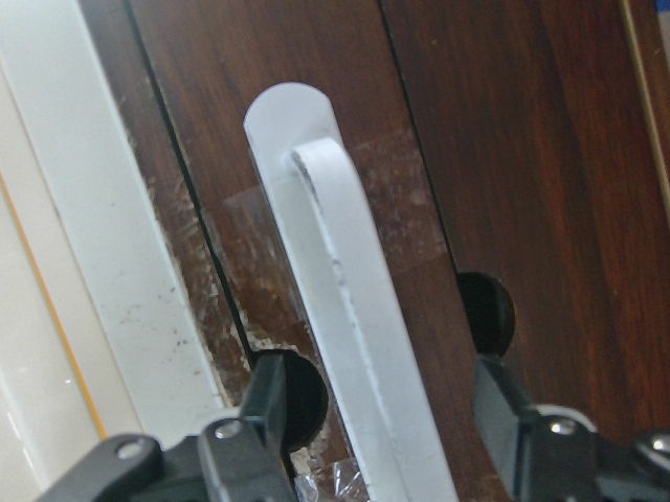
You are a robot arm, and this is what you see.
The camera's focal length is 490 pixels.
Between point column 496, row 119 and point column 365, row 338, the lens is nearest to point column 365, row 338.
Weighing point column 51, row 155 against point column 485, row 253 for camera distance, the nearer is point column 51, row 155.
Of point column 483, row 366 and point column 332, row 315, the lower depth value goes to point column 483, row 366.
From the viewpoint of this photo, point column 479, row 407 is 14 cm away.
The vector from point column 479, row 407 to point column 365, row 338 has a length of 4 cm.
